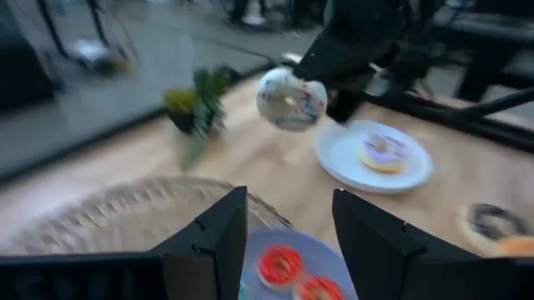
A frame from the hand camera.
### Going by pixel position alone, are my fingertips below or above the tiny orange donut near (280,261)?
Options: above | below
above

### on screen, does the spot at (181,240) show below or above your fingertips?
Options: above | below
below

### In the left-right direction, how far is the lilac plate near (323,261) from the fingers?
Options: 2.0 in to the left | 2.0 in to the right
2.0 in to the right

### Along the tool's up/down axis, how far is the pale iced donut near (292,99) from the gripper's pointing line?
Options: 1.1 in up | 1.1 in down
1.1 in up

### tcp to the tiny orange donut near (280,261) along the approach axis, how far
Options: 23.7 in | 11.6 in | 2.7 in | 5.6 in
5.6 in

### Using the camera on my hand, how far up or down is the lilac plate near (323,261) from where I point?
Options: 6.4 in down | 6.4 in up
6.4 in down

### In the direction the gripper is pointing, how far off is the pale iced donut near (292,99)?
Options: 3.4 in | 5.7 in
3.4 in

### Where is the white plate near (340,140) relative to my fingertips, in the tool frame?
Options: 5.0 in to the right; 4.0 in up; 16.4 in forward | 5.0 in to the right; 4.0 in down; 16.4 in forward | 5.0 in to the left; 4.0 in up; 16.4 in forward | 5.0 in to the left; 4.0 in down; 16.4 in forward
5.0 in to the right; 4.0 in down; 16.4 in forward

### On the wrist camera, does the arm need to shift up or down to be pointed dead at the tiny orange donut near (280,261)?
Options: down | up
down

